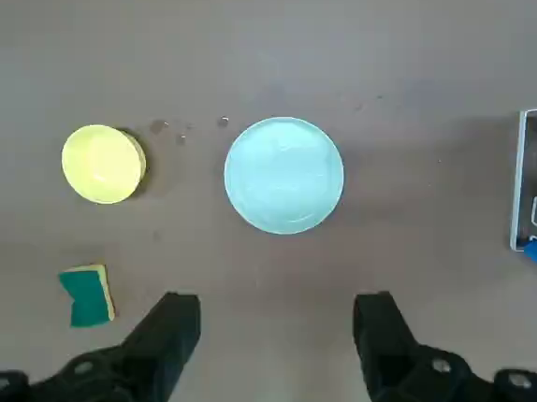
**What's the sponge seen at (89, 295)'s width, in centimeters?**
7.0 cm

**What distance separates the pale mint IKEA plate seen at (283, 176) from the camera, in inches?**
22.4 in

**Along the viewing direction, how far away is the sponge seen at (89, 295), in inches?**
24.3 in

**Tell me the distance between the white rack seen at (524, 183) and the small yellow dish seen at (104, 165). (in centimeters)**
66.0 cm

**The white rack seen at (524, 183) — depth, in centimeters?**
56.2 cm

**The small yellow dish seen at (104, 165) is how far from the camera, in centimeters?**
56.7 cm

